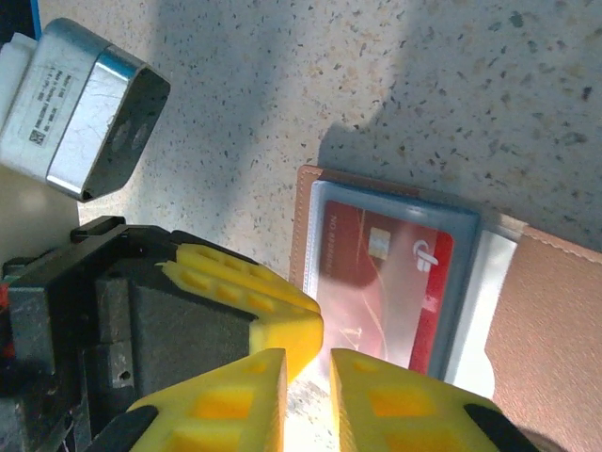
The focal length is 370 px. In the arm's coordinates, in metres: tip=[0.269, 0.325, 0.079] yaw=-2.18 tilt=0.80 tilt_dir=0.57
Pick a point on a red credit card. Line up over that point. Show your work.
Red credit card: pixel (383, 264)
Spot straight below the gripper: (412, 305)
Offset right in the picture ≈ -0.011 m
Offset up in the picture ≈ 0.013 m
Picture right, in the arm's axes = (cos(yaw), sin(yaw)) = (cos(-2.18), sin(-2.18)) = (-0.572, -0.820)
Picture up, in the arm's axes = (-sin(yaw), cos(yaw)) = (0.820, -0.572)
Move = offset right × picture right + offset up × picture up = -0.011 × (-0.572, -0.820) + 0.013 × (0.820, -0.572) = (0.017, 0.002) m
Target = tip + move = (0.269, 0.325) + (0.017, 0.002) = (0.286, 0.327) m
Distance to move = √(0.017² + 0.002²) = 0.017 m
Lined up before moving (within 0.02 m)? 0.017 < 0.02, so yes
